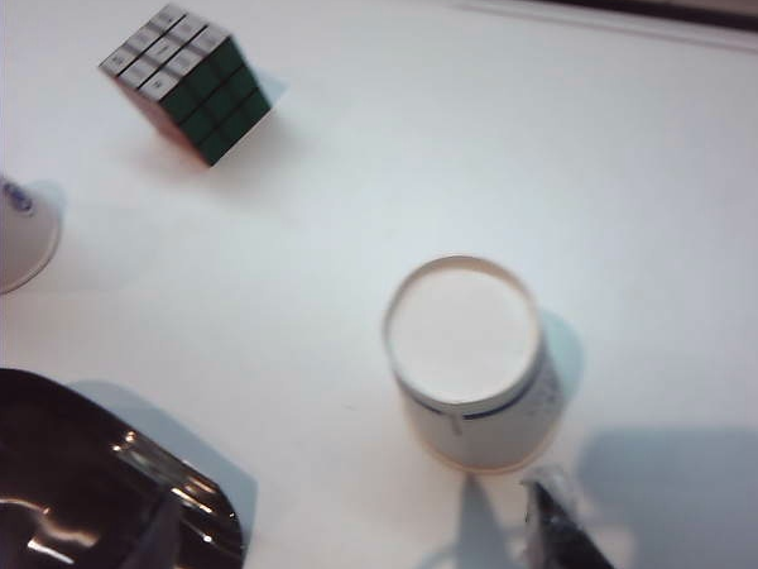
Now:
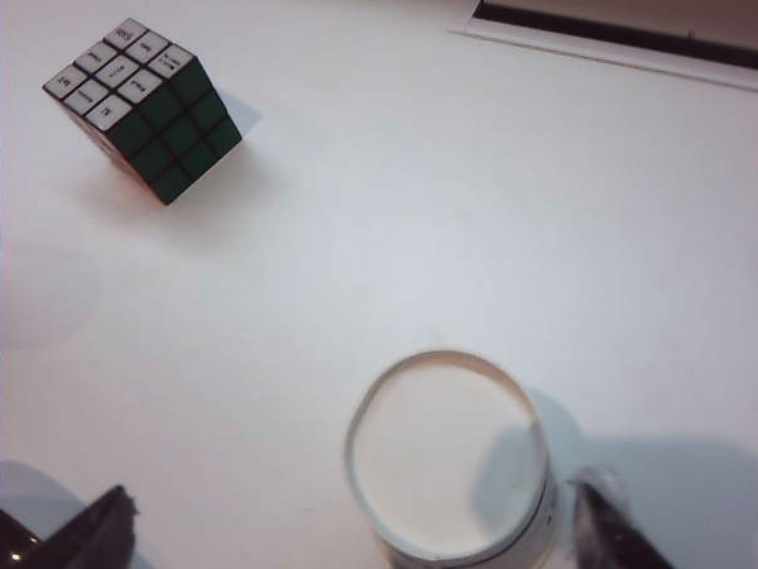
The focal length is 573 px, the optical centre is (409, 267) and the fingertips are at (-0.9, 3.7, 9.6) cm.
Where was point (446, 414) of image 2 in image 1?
[461, 304]
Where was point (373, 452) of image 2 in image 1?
[406, 334]
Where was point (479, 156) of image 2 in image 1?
[483, 114]
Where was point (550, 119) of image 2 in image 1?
[545, 80]
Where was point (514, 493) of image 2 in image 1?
[516, 359]
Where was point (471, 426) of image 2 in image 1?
[481, 312]
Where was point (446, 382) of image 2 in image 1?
[461, 281]
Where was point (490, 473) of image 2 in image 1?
[497, 345]
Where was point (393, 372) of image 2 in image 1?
[417, 274]
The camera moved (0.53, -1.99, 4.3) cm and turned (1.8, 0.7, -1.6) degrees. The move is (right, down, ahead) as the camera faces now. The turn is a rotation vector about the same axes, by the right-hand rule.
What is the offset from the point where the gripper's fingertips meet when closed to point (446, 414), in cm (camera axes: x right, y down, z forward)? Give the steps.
In image 1: (461, 304)
Lens distortion: small
Corrected for the turn = (461, 304) rotated by (-1.8, -0.7, 1.6) degrees = (453, 323)
Disparity in y = 323 - 414 = -91 px
Pixels from centre = 323 - 267 = 56 px
Depth = (focal length * move down - pixels from centre * move ahead) / disparity = (573 * (-1.99) - 56 * 4.3) / (-91) = (-1140.27 - 240.8) / (-91) = -1381.07 / (-91) = 15.2 cm
Right of the camera = (x - centre x) * depth / focal length = (446 - 409) * 15.2 / 573 = 1.0 cm
Down from the camera = (y - centre y) * depth / focal length = (414 - 267) * 15.2 / 573 = 3.9 cm
Offset = (right, down, depth) - fingertips = (1.0, 3.9, 15.2) - (-0.9, 3.7, 9.6) = (1.9, 0.2, 5.6) cm
Between the fingers? no
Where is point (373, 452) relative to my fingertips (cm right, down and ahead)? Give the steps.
In image 1: (406, 334)
Lens distortion: small
Corrected for the turn = (406, 334) rotated by (-1.8, -0.7, 1.6) degrees = (397, 352)
Disparity in y = 352 - 452 = -100 px
Pixels from centre = 352 - 267 = 85 px
Depth = (focal length * move down - pixels from centre * move ahead) / disparity = (573 * (-1.99) - 85 * 4.3) / (-100) = (-1140.27 - 365.5) / (-100) = -1505.77 / (-100) = 15.1 cm
Right of the camera = (x - centre x) * depth / focal length = (373 - 409) * 15.1 / 573 = -0.9 cm
Down from the camera = (y - centre y) * depth / focal length = (452 - 267) * 15.1 / 573 = 4.9 cm
Offset = (right, down, depth) - fingertips = (-0.9, 4.9, 15.1) - (-0.9, 3.7, 9.6) = (0.0, 1.2, 5.5) cm
Between the fingers? no
